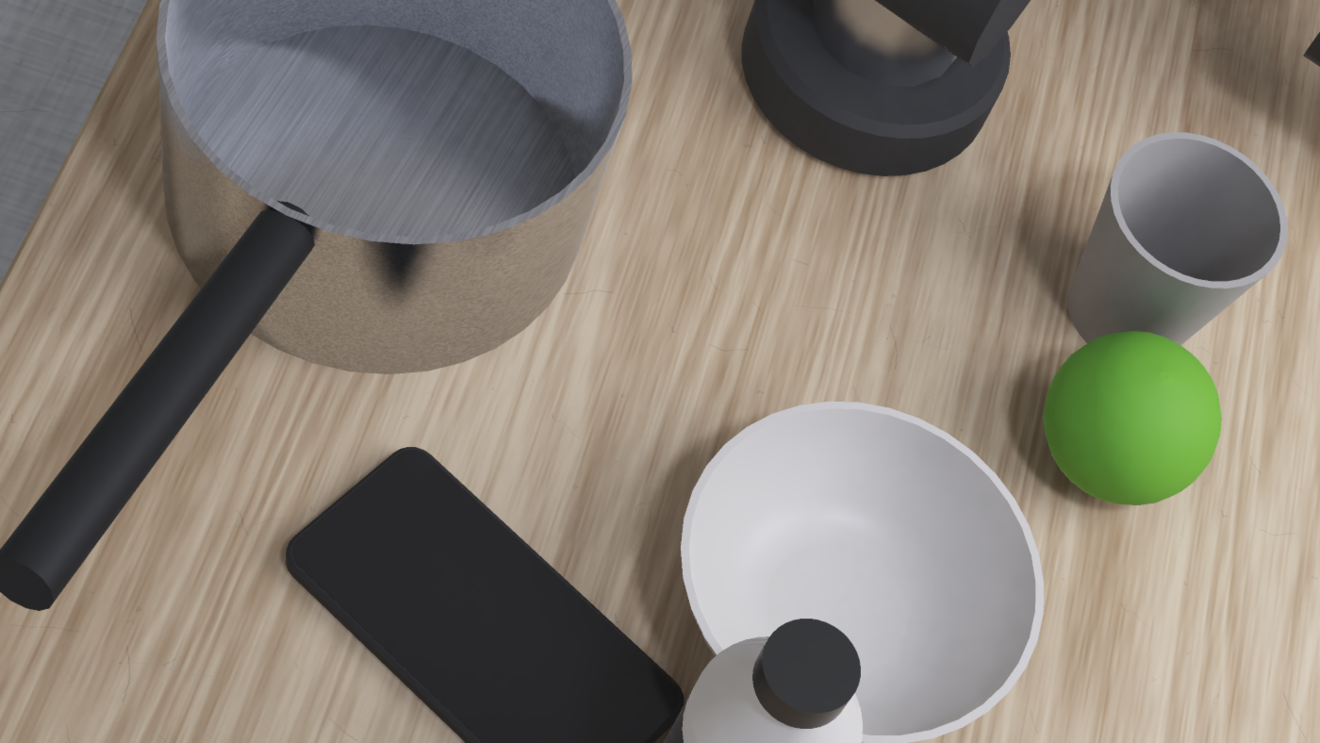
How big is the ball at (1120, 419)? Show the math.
Real size ≈ 6.5 cm
Edges: (1045, 429), (1219, 407)
Apparent size = √((1219 − 1045)² + (429 − 407)²) = 175 px
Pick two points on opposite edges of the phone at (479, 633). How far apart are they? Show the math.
Real size ≈ 6.9 cm
Edges: (420, 698), (546, 562)
Apparent size = √((546 − 420)² + (698 − 562)²) = 185 px
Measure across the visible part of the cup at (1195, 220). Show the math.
Real size ≈ 7.9 cm
Edges: (1153, 333), (1224, 143)
Apparent size = √((1224 − 1153)² + (333 − 143)²) = 203 px
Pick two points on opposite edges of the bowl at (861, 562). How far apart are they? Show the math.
Real size ≈ 13.3 cm
Edges: (704, 469), (1027, 661)
Apparent size = √((1027 − 704)² + (661 − 469)²) = 376 px
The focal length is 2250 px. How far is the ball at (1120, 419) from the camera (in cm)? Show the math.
Distance = focal length × real size / apparent size = 2250 × 6.5 / 175 = 83.6 cm
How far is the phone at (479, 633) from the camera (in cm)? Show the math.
Distance = focal length × real size / apparent size = 2250 × 6.9 / 185 = 83.9 cm
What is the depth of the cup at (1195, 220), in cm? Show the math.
Distance = focal length × real size / apparent size = 2250 × 7.9 / 203 = 87.6 cm
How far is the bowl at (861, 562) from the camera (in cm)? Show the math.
Distance = focal length × real size / apparent size = 2250 × 13.3 / 376 = 79.6 cm
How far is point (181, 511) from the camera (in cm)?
80.3
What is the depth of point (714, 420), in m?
0.864
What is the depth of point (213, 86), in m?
0.891
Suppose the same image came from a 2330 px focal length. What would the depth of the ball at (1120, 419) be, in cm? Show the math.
Distance = focal length × real size / apparent size = 2330 × 6.5 / 175 = 86.5 cm
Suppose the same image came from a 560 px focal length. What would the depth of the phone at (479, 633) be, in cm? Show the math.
Distance = focal length × real size / apparent size = 560 × 6.9 / 185 = 20.9 cm
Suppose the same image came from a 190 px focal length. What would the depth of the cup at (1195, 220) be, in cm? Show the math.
Distance = focal length × real size / apparent size = 190 × 7.9 / 203 = 7.4 cm
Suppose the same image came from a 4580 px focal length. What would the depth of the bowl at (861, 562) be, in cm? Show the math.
Distance = focal length × real size / apparent size = 4580 × 13.3 / 376 = 162.0 cm
